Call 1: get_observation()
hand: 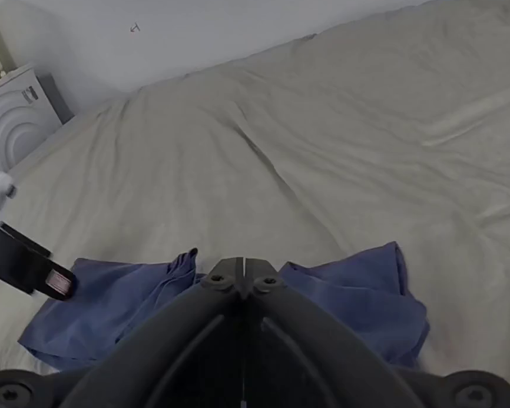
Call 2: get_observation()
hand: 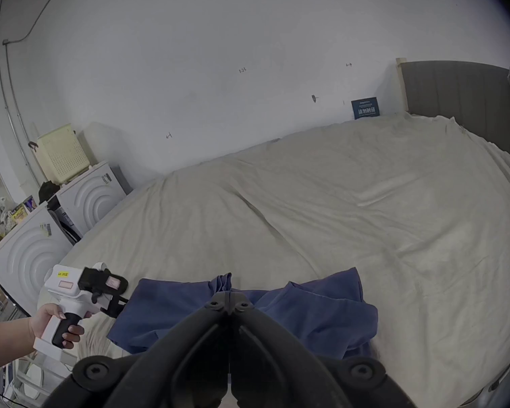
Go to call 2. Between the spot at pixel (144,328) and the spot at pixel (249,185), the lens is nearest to the spot at pixel (144,328).
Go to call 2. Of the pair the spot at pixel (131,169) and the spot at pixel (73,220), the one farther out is the spot at pixel (131,169).
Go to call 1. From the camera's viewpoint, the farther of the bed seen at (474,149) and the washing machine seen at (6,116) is the washing machine.
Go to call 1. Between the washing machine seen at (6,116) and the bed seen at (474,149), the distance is 160.4cm.
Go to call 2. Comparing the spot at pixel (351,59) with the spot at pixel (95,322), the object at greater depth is the spot at pixel (351,59).
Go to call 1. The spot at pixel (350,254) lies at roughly 33.3cm from the camera.
